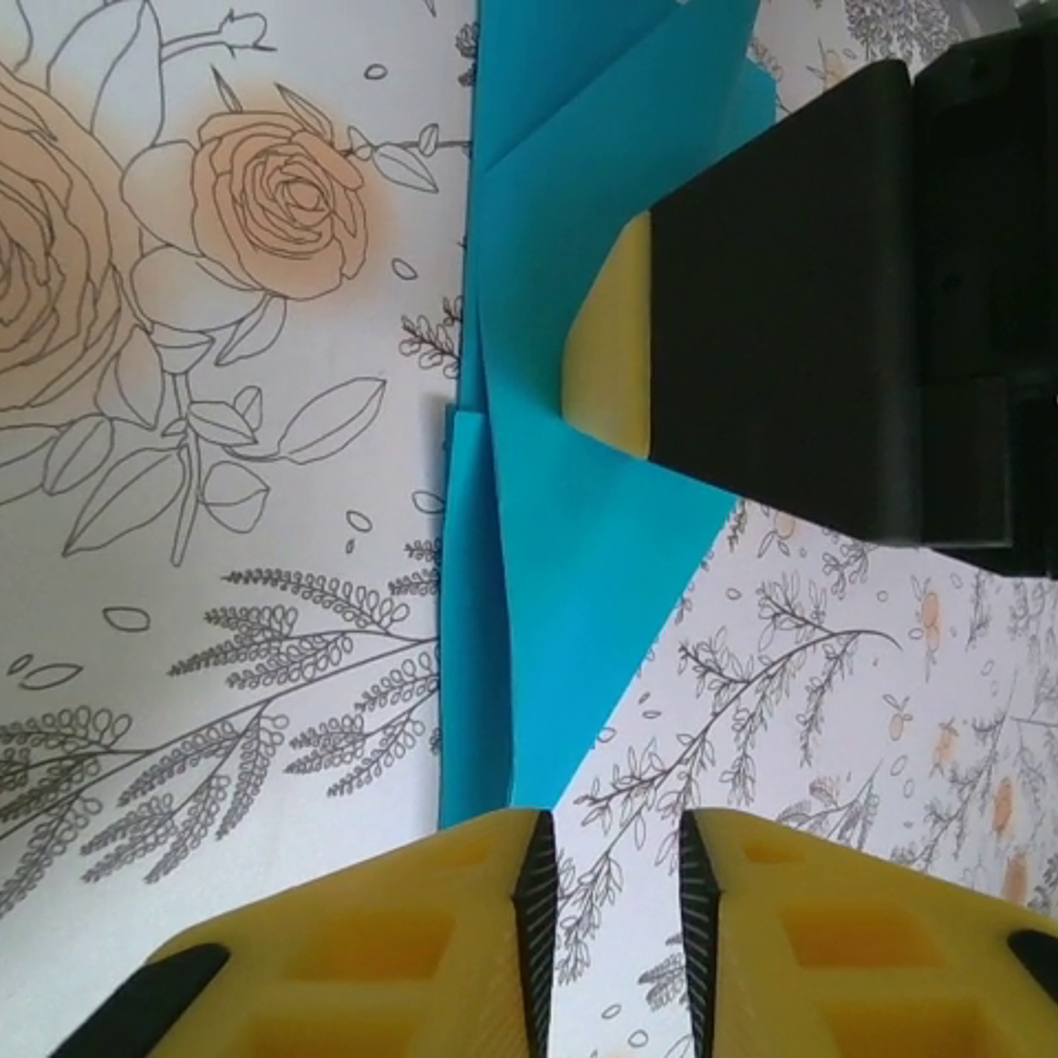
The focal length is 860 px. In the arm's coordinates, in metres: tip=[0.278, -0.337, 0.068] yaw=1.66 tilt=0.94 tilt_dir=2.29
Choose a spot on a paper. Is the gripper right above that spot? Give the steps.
Paper: pixel (552, 552)
Spot straight below the gripper: (358, 773)
Error right in the image ≈ 0.037 m
Error up in the image ≈ 0.033 m
Image right, in the arm's axes = (cos(yaw), sin(yaw)) = (cos(1.66), sin(1.66)) = (-0.089, 0.996)
Image up, in the arm's axes = (-sin(yaw), cos(yaw)) = (-0.996, -0.089)
Move = error right × image right + error up × image up = 0.037 × (-0.089, 0.996) + 0.033 × (-0.996, -0.089) = (-0.036, 0.034) m
Target = tip + move = (0.278, -0.337) + (-0.036, 0.034) = (0.242, -0.303) m
Distance to move = √((-0.036)² + 0.034²) = 0.050 m
Lined up (within 0.02 m)? 0.050 ≥ 0.02, so no
